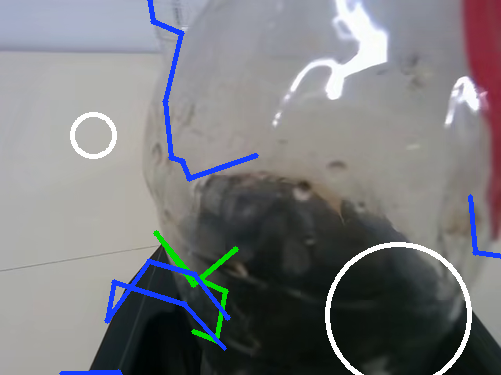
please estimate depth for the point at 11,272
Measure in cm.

15.0

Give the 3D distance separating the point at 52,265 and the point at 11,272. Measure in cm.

1.8

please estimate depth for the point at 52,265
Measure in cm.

15.5

